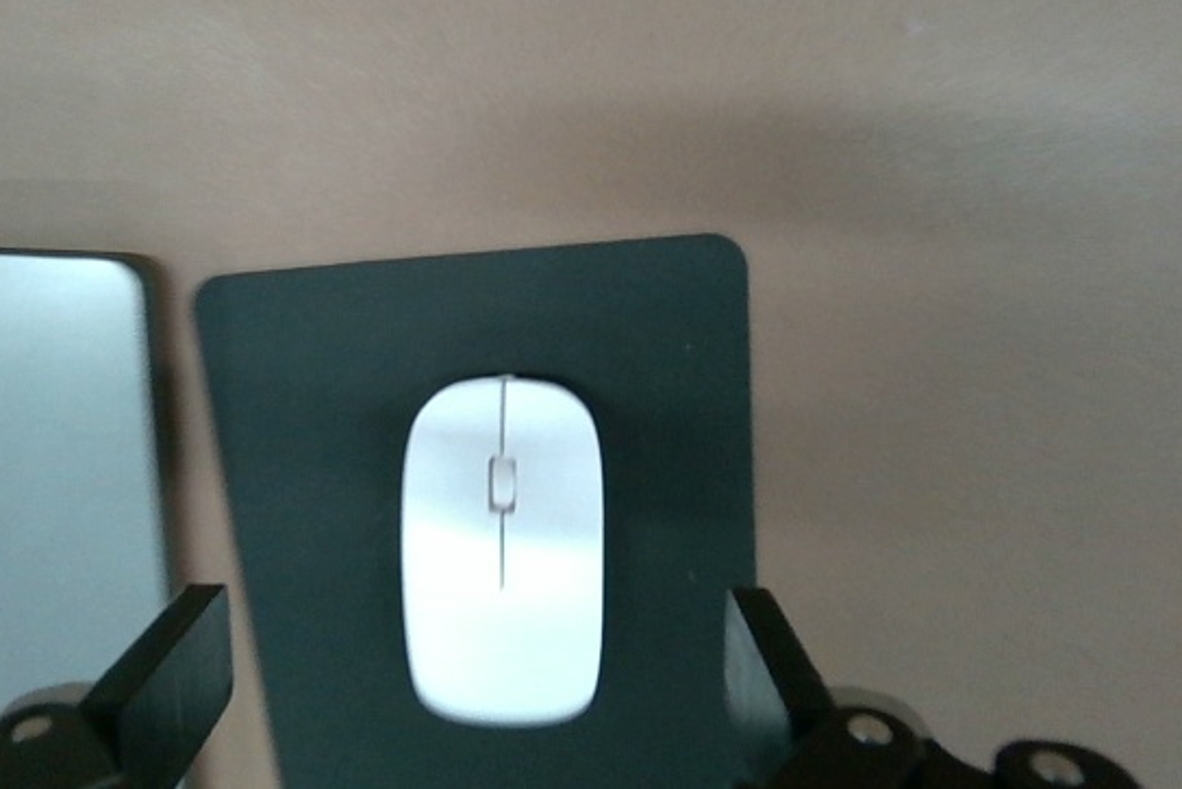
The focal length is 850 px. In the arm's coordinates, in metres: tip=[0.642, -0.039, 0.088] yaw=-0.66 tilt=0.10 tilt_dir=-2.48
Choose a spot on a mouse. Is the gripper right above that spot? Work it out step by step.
Mouse: at (503, 548)
Spot straight below the gripper: (500, 483)
Offset right in the image ≈ 0.000 m
Offset up in the image ≈ -0.019 m
Image right, in the arm's axes = (cos(yaw), sin(yaw)) = (cos(-0.66), sin(-0.66)) = (0.790, -0.613)
Image up, in the arm's axes = (-sin(yaw), cos(yaw)) = (0.613, 0.790)
Move = offset right * image right + offset up * image up = 0.000 * (0.790, -0.613) + (-0.019) * (0.613, 0.790) = (-0.012, -0.015) m
Goal = tip + move = (0.642, -0.039) + (-0.012, -0.015) = (0.630, -0.054) m
Length of the move = sqrt((-0.012)^2 + (-0.015)^2) = 0.019 m
Lined up (within 0.02 m)? 0.019 < 0.02, so yes
